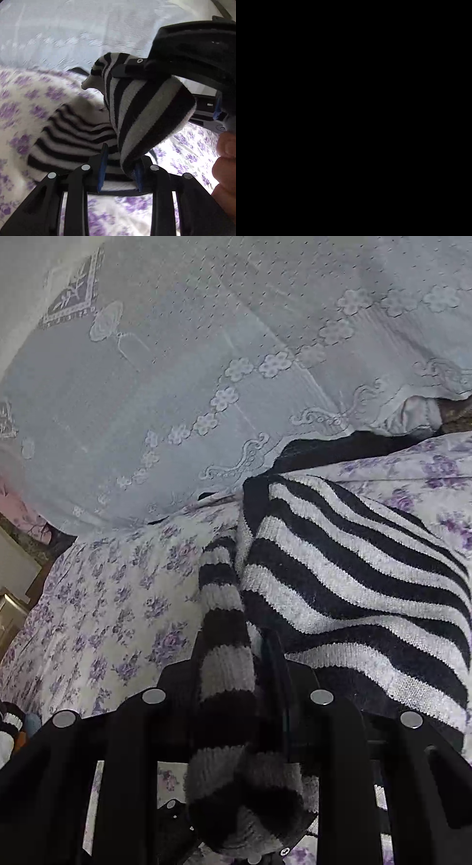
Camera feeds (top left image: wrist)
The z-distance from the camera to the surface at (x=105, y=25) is 14.9 in.
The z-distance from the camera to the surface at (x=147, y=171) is 3.0 in.
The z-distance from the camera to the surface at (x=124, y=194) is 5.5 in.
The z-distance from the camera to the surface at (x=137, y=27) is 15.4 in.
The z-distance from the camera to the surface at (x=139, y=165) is 3.3 in.
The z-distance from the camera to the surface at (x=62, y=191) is 2.4 in.
